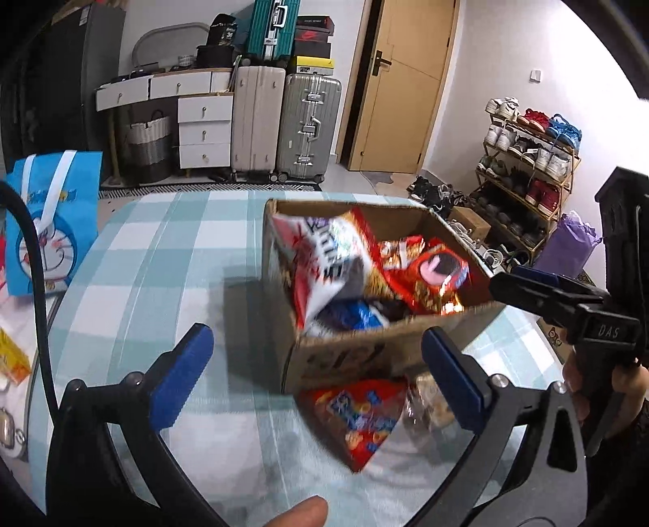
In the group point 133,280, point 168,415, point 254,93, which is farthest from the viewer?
point 254,93

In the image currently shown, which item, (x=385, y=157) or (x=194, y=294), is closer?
(x=194, y=294)

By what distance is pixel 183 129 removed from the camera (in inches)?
58.37

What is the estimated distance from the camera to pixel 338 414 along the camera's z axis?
0.625 feet

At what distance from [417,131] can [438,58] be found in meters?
0.989

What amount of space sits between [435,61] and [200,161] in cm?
265.9

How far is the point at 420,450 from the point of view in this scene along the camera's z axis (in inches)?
7.46

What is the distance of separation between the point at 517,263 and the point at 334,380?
1871mm

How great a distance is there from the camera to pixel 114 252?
346mm

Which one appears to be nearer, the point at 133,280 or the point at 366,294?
the point at 366,294

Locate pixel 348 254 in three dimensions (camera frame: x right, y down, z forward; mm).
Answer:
(24, -1, 193)

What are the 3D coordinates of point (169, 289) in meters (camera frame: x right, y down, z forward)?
(-0.217, 0.049, 0.319)

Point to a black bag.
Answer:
[222, 30]

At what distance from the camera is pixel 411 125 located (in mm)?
2394

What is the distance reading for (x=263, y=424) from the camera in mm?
210

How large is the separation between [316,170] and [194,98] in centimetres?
108.5

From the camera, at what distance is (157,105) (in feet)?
4.905

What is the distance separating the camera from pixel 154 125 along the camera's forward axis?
1414 mm
